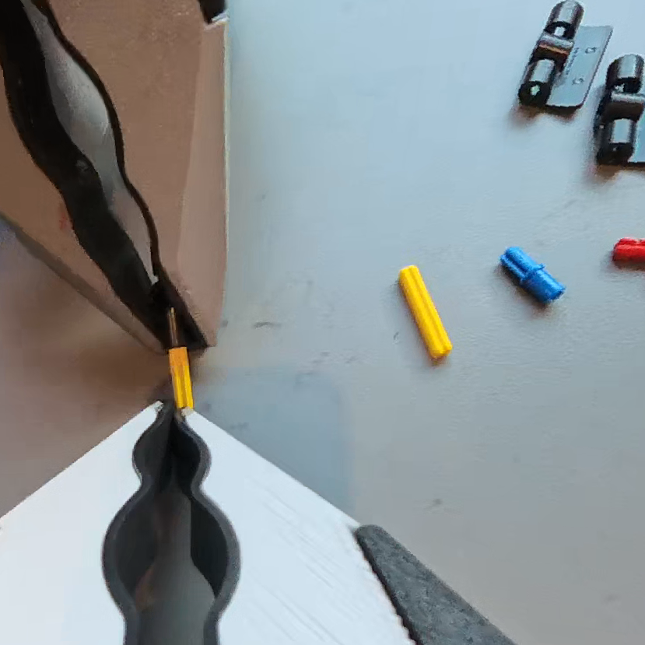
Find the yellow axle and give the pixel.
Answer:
[180, 378]

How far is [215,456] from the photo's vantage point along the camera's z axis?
0.11m

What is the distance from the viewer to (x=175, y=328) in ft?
0.49

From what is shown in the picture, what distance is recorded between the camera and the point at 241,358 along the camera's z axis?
15.8 centimetres

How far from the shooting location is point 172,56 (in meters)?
0.12

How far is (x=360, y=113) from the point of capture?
188 mm

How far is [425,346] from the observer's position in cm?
16.1

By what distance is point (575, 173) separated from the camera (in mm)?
181
